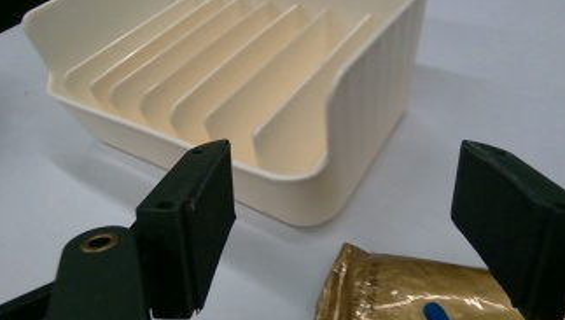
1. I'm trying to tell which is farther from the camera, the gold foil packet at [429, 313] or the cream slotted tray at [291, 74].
The cream slotted tray.
